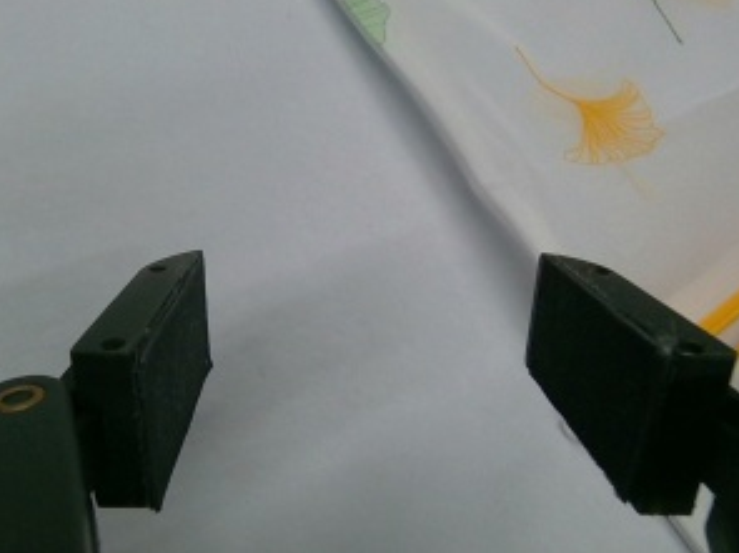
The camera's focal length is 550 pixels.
(1) I want to know how far the spot at column 294, row 123 is from the camera.
Solution: Around 16.8 centimeters.
(2) Where along the depth axis is the spot at column 83, row 314, counting from the camera?
Solution: It's 12.9 centimeters away.
(3) How long would a straight line from the spot at column 294, row 123 to the spot at column 685, row 158 be?
Solution: Roughly 14.5 centimeters.
(4) How much extra distance from the camera does the spot at column 685, row 158 have compared with the spot at column 86, row 289?
Solution: The gap is 8.1 centimeters.
(5) What's the camera's distance to the spot at column 462, row 294?
Solution: It's roughly 16.3 centimeters from the lens.
(6) How far is the spot at column 462, row 294 from the spot at column 361, row 489?
Solution: I get 6.2 centimeters.
(7) Please tell me the depth of the spot at column 361, row 489 as seen from the camera.
Solution: Maybe 13.4 centimeters.
(8) In this picture, how far from the camera is the spot at column 524, row 196?
Solution: 18.3 centimeters, roughly.
